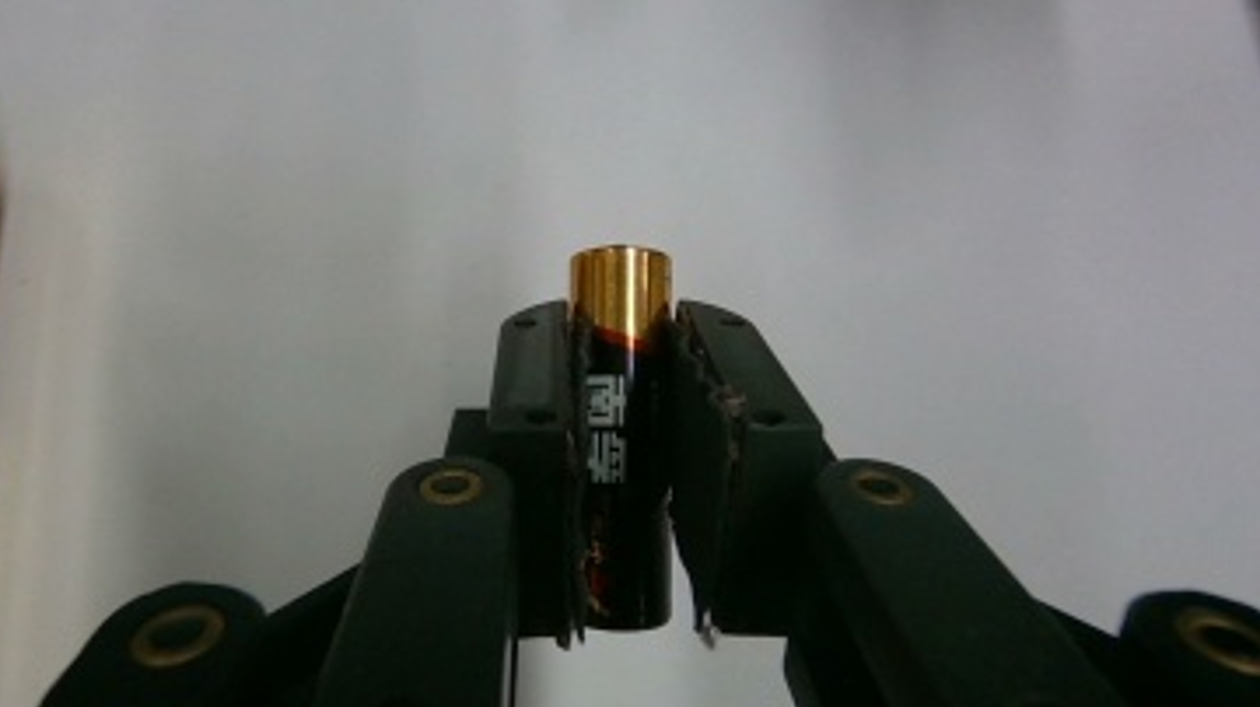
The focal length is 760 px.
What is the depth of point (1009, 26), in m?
0.206
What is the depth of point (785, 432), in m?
0.073
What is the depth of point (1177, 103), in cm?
20.0
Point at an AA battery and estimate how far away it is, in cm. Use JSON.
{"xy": [617, 274], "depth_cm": 9.7}
